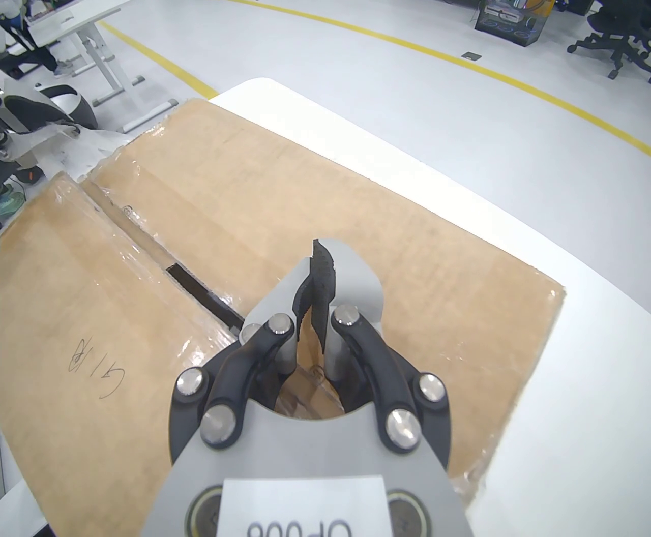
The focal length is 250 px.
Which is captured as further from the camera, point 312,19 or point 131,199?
point 312,19

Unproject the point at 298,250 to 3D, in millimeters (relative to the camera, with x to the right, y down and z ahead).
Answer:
(-10, -6, 142)

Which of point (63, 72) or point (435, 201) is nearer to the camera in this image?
point (435, 201)

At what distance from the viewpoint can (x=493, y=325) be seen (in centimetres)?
10.9

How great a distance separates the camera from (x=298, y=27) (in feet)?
6.933

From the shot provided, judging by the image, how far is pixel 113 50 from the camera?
2.391 m

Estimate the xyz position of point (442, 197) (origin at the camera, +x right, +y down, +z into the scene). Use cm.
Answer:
(18.5, -9.4, 34.8)

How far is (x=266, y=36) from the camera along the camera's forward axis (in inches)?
81.71

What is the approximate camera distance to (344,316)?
0.083 metres

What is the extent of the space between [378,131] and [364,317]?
1.508 m

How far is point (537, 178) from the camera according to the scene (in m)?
1.100

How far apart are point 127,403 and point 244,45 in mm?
2796

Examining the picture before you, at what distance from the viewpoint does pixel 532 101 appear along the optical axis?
4.445 feet

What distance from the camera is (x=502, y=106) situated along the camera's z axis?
1.354 metres

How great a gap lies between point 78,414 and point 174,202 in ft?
0.427

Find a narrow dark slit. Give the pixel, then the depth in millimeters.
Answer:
(203, 296), 135 millimeters

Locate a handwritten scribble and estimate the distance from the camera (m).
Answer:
(98,366), 0.118 m

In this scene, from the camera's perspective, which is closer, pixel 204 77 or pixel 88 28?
pixel 88 28

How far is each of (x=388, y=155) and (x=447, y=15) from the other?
283.8 cm
